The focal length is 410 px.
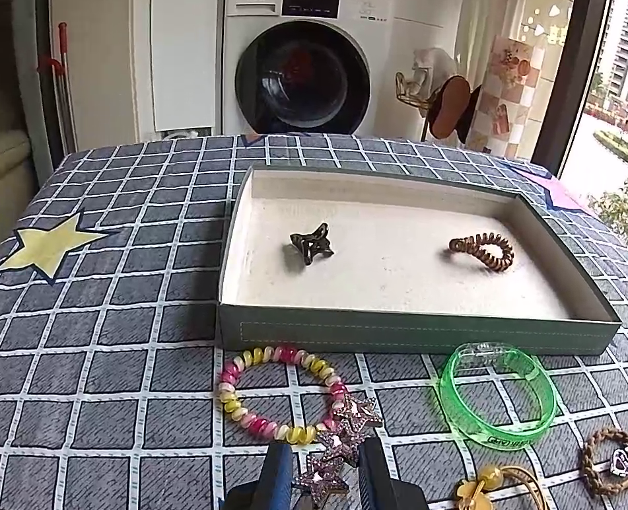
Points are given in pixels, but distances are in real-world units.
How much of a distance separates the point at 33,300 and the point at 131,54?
40.74 inches

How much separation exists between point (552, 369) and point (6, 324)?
40.4 cm

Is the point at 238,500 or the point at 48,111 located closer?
the point at 238,500

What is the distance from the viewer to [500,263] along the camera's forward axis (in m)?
0.325

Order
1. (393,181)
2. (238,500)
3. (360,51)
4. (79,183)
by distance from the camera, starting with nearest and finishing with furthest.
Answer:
(238,500) < (393,181) < (79,183) < (360,51)

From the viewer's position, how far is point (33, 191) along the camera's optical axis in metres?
1.167

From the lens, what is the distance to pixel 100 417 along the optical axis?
7.52 inches

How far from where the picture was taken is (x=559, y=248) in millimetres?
336

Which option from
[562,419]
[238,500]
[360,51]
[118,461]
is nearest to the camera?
[238,500]

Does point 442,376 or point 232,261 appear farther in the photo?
point 232,261

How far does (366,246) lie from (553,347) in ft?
0.557

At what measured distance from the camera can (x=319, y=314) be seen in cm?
22.4

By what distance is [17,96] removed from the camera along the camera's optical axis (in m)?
1.016

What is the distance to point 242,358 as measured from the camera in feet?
0.737

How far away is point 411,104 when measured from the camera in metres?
1.440

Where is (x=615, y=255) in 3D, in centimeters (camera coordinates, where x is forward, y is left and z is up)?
(41.1, -37.2, 2.1)

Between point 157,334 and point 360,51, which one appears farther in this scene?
point 360,51

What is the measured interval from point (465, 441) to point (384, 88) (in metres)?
1.508

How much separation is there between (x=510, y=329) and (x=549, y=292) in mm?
112

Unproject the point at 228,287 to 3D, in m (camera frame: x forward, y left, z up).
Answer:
(0.256, 0.054, -0.019)

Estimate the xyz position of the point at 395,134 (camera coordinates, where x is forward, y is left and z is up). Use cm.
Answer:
(159.3, -32.3, 50.1)

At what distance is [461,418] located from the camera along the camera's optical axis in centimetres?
19.8

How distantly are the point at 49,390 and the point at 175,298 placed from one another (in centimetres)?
10.8
